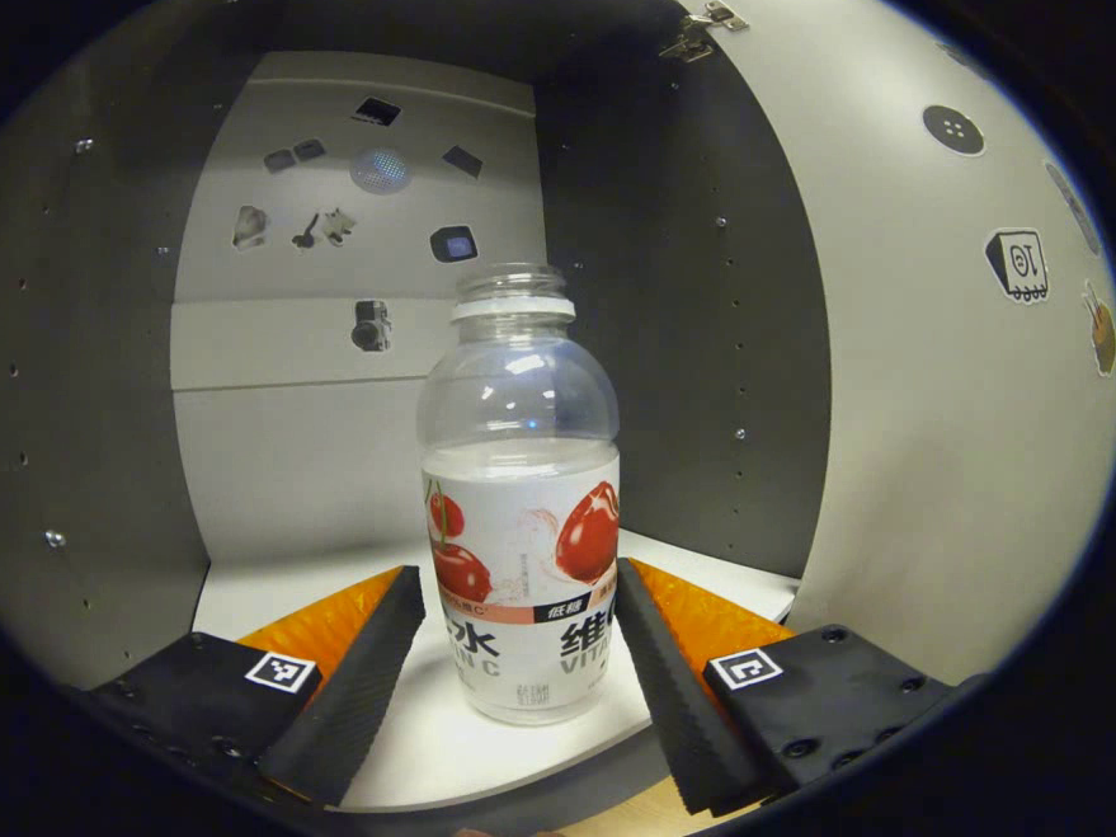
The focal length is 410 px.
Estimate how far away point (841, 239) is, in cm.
15.4
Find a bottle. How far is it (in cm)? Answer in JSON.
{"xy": [523, 520], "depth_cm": 10.1}
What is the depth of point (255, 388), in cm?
27.4
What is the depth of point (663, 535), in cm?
30.4
